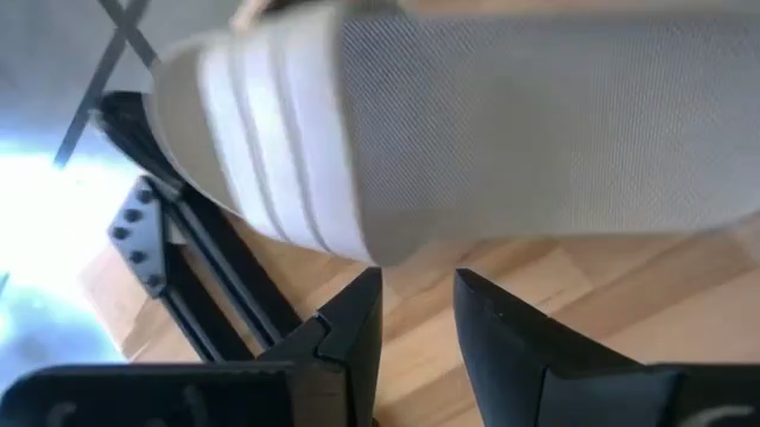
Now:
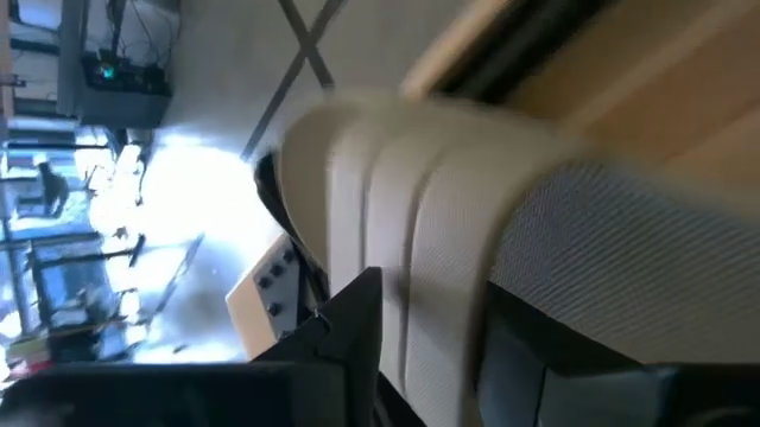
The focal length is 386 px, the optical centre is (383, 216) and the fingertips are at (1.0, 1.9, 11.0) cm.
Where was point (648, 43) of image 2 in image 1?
out of view
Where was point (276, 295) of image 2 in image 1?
[135, 243]
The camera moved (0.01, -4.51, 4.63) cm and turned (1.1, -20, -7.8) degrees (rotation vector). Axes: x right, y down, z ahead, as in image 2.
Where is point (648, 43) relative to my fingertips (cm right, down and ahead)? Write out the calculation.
Same point in image 1: out of view, so can't triangulate
Depth by eye ≈ 11.8 cm
Right of the camera ≈ 8.3 cm
Down from the camera ≈ -5.4 cm
Offset = (right, down, depth) - fingertips = (8.3, -5.4, 11.8) - (1.0, 1.9, 11.0) = (7.3, -7.3, 0.8) cm
Is that point where the fingertips would close? no
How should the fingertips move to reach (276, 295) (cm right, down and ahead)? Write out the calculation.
Same point in image 1: (135, 243)
Lens distortion: small
With the camera's turn undone = (135, 243) rotated by (-1.1, 20, 7.8) degrees = (294, 225)
Disparity in y = 225 - 295 = -70 px
Pixels from centre = 225 - 216 = 9 px
Depth = (focal length × move down - pixels from centre × move ahead) / disparity = (386 × (-4.51) - 9 × 4.63) / (-70) = (-1740.86 - 41.67) / (-70) = -1782.53 / (-70) = 25.5 cm
Right of the camera = (x - centre x) × depth / focal length = (276 - 383) × 25.5 / 386 = -7.1 cm
Down from the camera = (y - centre y) × depth / focal length = (295 - 216) × 25.5 / 386 = 5.2 cm
Offset = (right, down, depth) - fingertips = (-7.1, 5.2, 25.5) - (1.0, 1.9, 11.0) = (-8.1, 3.3, 14.5) cm
Is that point where the fingertips would close? no
